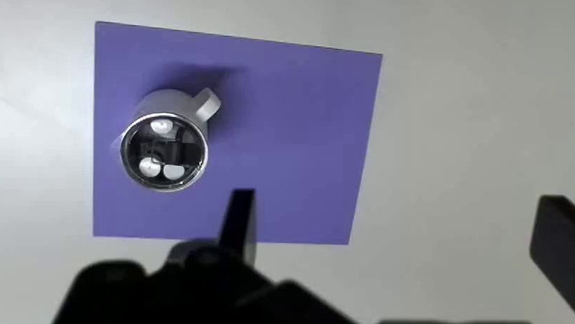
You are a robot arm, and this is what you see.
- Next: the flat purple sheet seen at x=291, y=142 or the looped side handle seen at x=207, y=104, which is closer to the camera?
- the looped side handle
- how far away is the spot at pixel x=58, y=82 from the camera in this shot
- 22.3 inches
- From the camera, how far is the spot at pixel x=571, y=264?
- 5.4 inches
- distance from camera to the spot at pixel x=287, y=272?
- 27.9 inches
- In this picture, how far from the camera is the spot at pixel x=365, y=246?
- 28.0 inches
